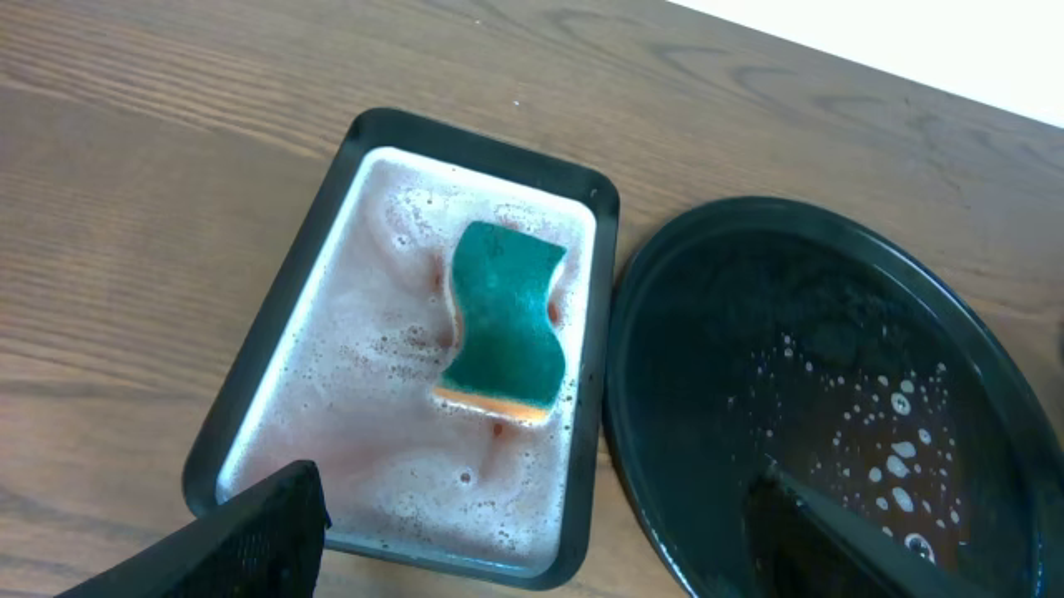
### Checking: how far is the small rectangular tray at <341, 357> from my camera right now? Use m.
Approximately 0.302 m.

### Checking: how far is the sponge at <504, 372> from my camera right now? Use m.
Approximately 0.301 m.

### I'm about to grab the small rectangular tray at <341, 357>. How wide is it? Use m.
Approximately 0.201 m.

